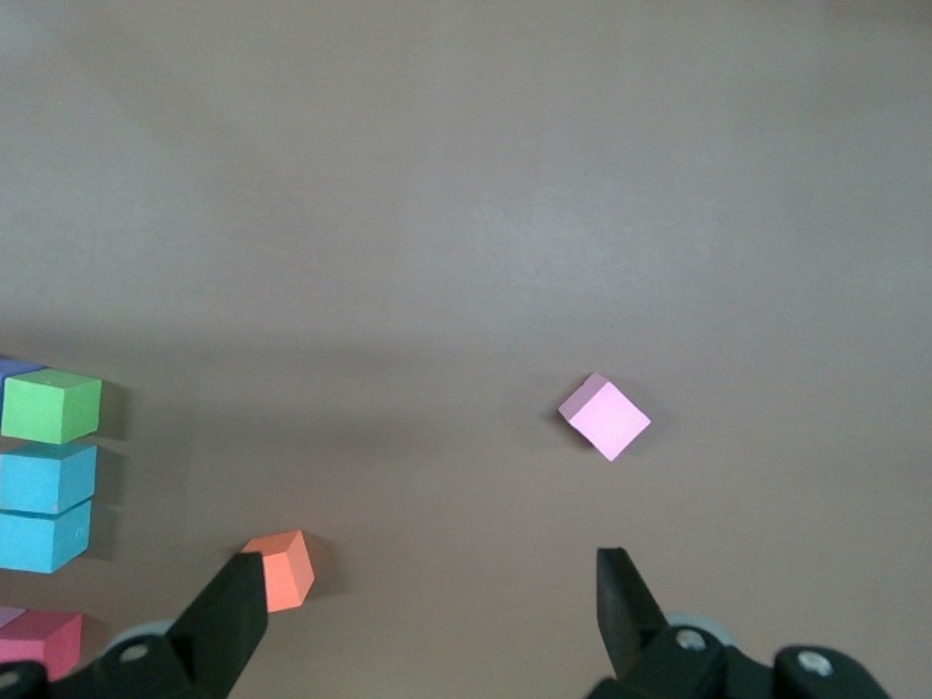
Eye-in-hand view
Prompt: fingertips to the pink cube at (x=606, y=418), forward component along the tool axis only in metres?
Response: 0.402 m

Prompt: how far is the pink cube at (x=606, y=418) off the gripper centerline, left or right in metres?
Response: 0.154 m right

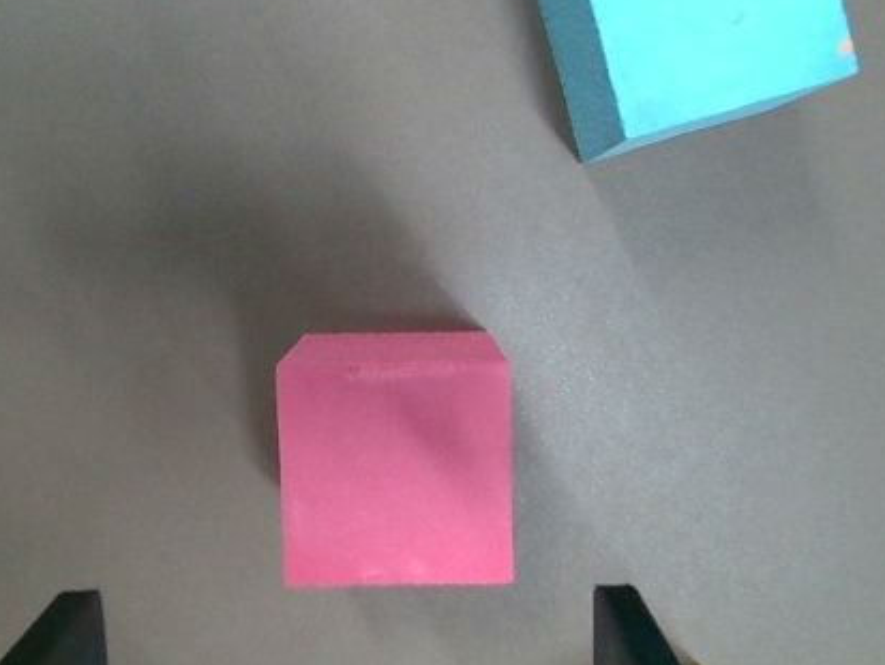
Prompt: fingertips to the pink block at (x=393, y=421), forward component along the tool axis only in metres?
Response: 0.048 m

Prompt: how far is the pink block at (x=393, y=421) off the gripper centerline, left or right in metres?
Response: 0.008 m right

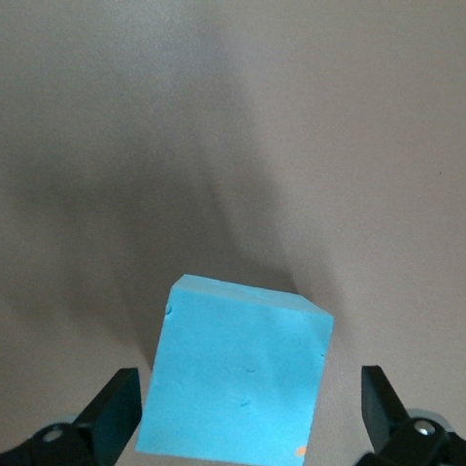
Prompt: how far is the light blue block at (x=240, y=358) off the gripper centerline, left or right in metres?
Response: 0.002 m left

